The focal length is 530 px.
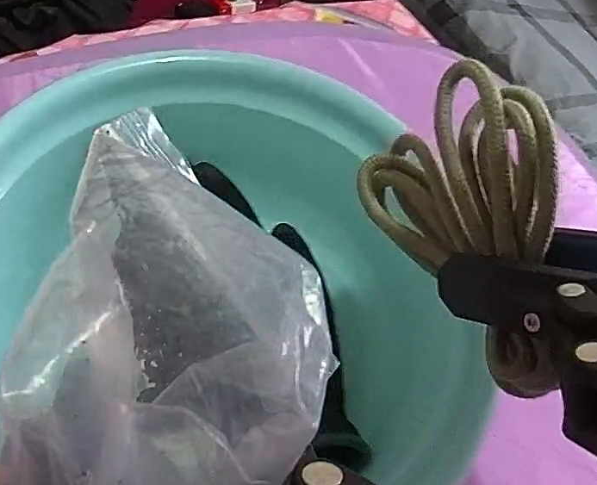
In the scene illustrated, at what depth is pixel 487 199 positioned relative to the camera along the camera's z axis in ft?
0.48

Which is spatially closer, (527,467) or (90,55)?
(527,467)

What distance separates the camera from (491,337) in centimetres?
15.1

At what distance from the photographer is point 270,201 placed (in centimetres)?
32.7

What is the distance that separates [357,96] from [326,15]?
305 millimetres

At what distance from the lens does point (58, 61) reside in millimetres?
389

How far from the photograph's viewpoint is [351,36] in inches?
18.94

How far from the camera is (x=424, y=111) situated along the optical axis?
1.439 feet

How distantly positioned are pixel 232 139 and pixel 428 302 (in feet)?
0.48

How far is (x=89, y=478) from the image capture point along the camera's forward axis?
0.07 metres

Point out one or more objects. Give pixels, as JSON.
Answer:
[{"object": "black glove", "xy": [333, 403]}, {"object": "clear plastic bag", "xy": [161, 377]}]

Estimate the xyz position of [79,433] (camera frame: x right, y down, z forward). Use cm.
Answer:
(-3.0, 2.8, 6.8)

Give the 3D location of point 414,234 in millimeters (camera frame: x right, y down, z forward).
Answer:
(38, -2, 167)

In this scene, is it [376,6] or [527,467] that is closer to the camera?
[527,467]

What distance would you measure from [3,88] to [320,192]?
10.31 inches

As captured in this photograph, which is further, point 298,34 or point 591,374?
point 298,34

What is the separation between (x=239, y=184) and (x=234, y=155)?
19mm

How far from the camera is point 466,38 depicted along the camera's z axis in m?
0.98
